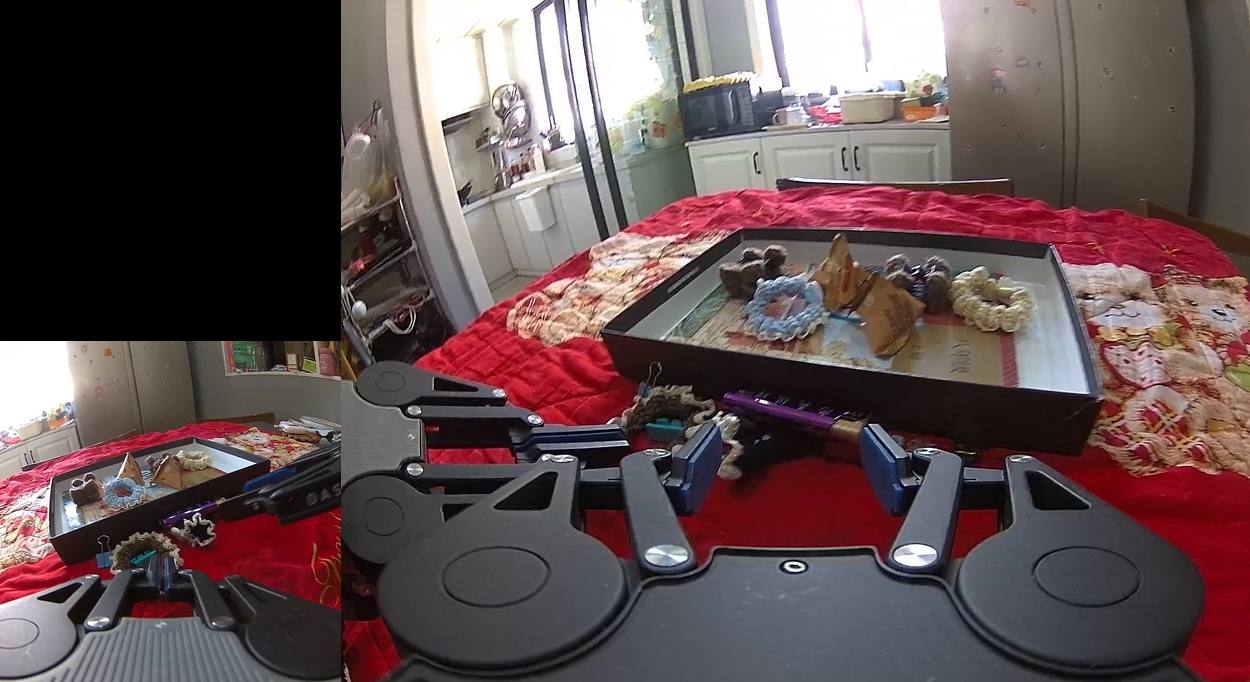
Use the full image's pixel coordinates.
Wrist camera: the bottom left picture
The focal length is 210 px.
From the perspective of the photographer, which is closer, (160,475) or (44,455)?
(160,475)

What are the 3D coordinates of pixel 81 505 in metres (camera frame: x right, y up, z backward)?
(-0.136, 0.009, -0.310)

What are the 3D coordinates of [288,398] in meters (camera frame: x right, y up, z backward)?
(0.644, 0.602, -0.902)

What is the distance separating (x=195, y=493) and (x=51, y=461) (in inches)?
20.82

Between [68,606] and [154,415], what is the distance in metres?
1.578

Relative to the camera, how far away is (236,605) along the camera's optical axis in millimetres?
78

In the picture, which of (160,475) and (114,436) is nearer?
(160,475)

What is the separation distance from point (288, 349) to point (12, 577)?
257.1 centimetres

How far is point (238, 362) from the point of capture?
1.080 m

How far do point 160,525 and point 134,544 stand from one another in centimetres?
4.6

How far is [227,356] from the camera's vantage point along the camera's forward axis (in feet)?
3.707

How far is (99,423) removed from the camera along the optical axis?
4.287ft

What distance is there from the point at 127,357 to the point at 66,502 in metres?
1.355

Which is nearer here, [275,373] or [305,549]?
[305,549]

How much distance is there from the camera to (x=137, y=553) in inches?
8.20

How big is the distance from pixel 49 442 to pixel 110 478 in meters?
1.496

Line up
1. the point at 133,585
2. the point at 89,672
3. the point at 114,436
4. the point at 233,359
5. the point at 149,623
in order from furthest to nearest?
the point at 114,436 → the point at 233,359 → the point at 133,585 → the point at 149,623 → the point at 89,672

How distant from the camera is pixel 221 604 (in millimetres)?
72

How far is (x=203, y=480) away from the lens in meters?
0.340

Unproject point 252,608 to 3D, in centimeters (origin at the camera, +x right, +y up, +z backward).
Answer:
(3.0, -3.5, -6.7)

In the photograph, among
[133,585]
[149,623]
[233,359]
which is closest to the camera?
[149,623]

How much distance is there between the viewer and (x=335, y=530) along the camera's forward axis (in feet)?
0.648

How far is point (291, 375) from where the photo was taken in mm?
813
